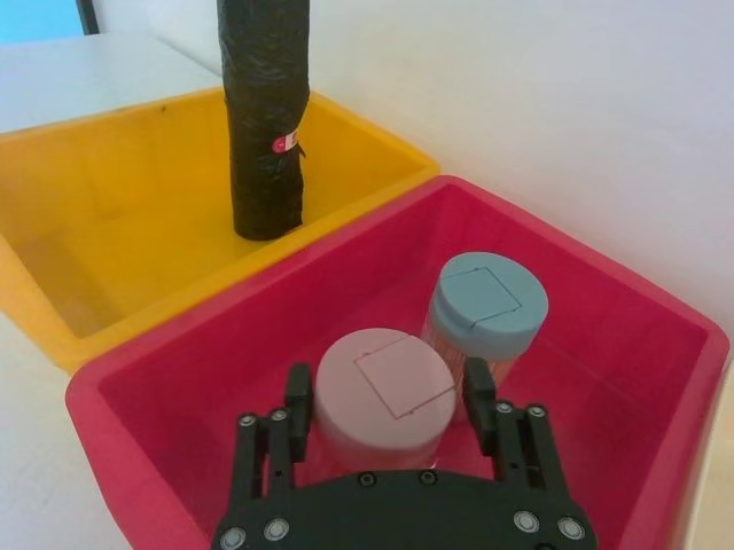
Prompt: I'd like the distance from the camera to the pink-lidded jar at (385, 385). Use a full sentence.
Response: From the lens, the pink-lidded jar at (385, 385) is about 15.8 centimeters away.

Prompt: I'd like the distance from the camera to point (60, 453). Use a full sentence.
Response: From the lens, point (60, 453) is about 20.0 centimeters away.

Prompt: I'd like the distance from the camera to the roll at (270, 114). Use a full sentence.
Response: From the lens, the roll at (270, 114) is about 24.4 centimeters away.

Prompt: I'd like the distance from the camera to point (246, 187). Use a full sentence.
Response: From the lens, point (246, 187) is about 27.9 centimeters away.

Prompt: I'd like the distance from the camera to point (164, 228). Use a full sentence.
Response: From the lens, point (164, 228) is about 30.8 centimeters away.

